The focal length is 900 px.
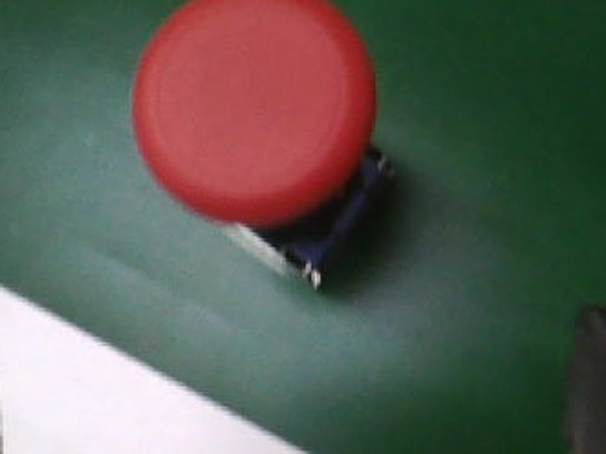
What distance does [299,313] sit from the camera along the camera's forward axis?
0.203m

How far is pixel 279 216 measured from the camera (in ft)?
0.400

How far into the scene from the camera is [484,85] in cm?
20.9

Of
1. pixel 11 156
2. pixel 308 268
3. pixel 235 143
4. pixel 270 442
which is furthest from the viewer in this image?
pixel 270 442

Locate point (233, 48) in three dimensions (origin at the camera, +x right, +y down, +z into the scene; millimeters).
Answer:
(-9, -24, 121)

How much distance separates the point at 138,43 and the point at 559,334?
119 mm

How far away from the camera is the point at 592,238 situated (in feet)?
0.657

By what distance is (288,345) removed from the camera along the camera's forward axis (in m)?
0.202

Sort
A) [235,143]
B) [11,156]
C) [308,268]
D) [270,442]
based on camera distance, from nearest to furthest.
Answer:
[235,143], [308,268], [11,156], [270,442]

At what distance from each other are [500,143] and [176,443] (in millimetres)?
134

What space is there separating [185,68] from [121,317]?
0.099 m

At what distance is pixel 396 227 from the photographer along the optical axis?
0.205 meters

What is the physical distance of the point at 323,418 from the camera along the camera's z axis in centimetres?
19.9

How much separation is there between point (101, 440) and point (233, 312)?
94 millimetres

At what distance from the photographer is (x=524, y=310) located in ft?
0.652

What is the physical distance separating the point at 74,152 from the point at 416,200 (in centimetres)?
8.2

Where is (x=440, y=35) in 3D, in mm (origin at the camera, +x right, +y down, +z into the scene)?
(33, -45, 212)

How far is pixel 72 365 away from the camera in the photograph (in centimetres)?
27.9

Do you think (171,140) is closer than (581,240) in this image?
Yes

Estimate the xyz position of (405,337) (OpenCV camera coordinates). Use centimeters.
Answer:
(2.2, 2.4, 20.0)

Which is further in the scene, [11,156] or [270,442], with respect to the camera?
[270,442]

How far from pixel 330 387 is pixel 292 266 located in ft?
0.089
